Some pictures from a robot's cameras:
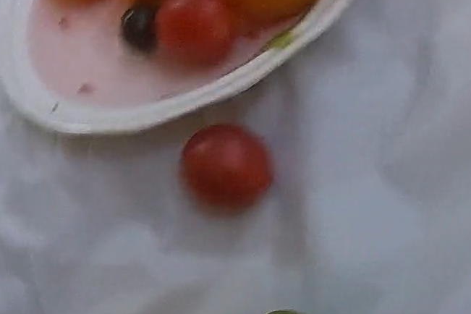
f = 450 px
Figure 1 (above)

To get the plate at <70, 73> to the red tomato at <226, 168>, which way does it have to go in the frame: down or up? down
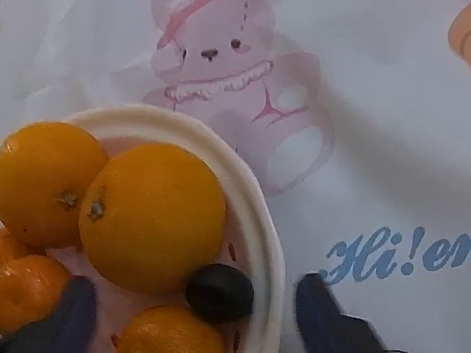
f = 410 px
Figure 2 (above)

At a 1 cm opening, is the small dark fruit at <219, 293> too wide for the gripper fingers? yes
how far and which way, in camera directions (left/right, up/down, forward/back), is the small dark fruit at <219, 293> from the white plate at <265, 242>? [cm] 1.7 cm left, then 1.7 cm down, then 0.5 cm back
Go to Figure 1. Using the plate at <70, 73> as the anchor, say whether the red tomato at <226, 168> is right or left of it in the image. right
